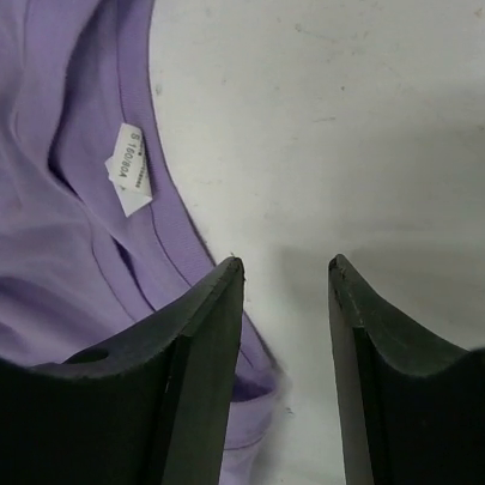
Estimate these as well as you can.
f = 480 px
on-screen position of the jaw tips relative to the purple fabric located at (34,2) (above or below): below
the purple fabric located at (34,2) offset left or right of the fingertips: left by 89 mm
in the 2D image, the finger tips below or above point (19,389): above
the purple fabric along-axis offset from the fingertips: 80 mm
